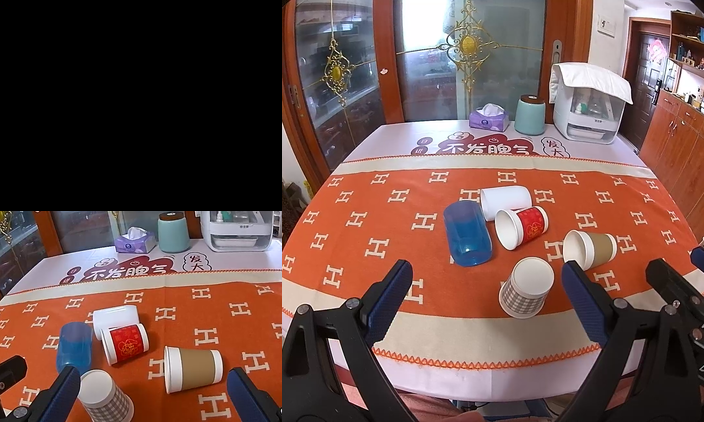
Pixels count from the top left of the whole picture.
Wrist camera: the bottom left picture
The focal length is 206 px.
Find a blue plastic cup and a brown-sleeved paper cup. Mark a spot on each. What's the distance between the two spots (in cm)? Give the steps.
Blue plastic cup: pixel (74, 347), depth ≈ 36.0 cm
Brown-sleeved paper cup: pixel (192, 367), depth ≈ 29.4 cm
Gap across the image ≈ 20.5 cm
Depth gap = 36.0 - 29.4 = 6.6 cm
Distance = √(gap across the image² + depth gap²) = √(20.5² + 6.6²) = 21.5 cm
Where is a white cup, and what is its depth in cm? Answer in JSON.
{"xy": [115, 317], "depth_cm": 41.2}
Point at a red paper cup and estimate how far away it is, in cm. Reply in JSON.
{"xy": [125, 343], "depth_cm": 35.7}
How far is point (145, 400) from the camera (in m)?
0.323
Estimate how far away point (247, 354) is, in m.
0.359
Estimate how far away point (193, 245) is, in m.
0.774
